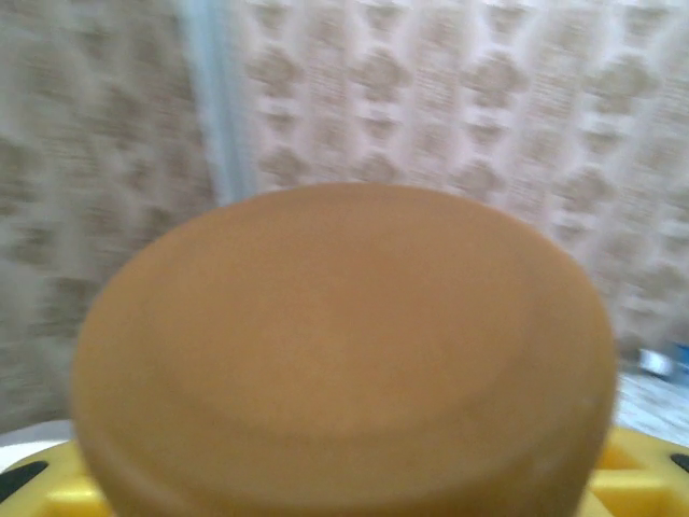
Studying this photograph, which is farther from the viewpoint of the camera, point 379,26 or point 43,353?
point 379,26

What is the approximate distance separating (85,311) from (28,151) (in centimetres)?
15.9

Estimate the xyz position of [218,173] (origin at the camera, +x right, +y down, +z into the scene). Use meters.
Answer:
(-0.194, -0.127, 0.624)

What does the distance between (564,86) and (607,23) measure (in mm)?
72

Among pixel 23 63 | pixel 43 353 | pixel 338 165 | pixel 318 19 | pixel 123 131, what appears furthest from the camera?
pixel 338 165

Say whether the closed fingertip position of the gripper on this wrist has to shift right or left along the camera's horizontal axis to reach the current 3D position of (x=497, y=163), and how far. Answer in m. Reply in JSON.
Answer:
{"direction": "right", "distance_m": 0.201}

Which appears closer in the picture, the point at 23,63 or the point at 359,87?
the point at 23,63

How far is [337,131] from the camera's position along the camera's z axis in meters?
0.591

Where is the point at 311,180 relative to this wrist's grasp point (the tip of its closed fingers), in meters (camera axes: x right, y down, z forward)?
(-0.058, -0.155, 0.551)

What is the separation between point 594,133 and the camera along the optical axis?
517 mm

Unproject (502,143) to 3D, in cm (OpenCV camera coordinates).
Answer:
(20.3, -15.2, 55.0)

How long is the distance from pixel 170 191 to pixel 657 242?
0.658m

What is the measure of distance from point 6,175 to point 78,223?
77mm

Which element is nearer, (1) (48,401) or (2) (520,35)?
(1) (48,401)

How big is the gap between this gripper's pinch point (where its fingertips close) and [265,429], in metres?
0.048

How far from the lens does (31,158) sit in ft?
1.111

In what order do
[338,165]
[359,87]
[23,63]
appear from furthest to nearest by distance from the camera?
[338,165], [359,87], [23,63]

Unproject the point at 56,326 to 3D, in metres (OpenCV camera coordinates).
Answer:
(-0.268, 0.062, 0.382)

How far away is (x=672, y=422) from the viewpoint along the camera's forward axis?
0.603m

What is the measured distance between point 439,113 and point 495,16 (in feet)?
0.403

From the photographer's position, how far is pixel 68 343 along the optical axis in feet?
1.299

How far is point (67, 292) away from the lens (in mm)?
389

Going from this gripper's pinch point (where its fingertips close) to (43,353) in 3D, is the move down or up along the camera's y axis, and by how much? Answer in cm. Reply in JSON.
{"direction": "down", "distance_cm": 5.0}

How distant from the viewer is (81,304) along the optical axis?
406 mm

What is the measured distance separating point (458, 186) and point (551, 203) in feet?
0.428

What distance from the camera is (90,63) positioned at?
1.252 ft

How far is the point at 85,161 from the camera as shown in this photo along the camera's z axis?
1.279ft
